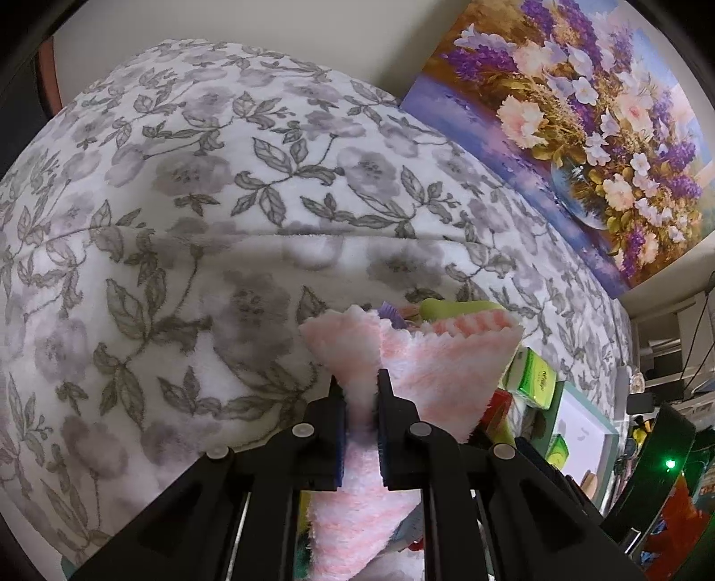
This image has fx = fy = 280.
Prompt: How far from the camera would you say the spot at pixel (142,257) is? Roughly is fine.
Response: About 15 centimeters

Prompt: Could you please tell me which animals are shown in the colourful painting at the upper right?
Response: None; it shows flowers.

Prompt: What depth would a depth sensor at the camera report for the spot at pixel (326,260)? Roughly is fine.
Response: About 20 centimeters

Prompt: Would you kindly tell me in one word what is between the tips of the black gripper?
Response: Cloth

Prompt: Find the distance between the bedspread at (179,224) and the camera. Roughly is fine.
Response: About 17 centimeters

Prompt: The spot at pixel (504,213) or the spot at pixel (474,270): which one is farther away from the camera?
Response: The spot at pixel (504,213)

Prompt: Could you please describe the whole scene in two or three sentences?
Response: A black gripper reaches in from the bottom of the view, with a fluffy pink and white cloth at its jaws. Behind it is a large white fabric surface patterned with grey flowers and leaves. A colourful painting of flowers is at the upper right, with a green and yellow box and assorted clutter below it.

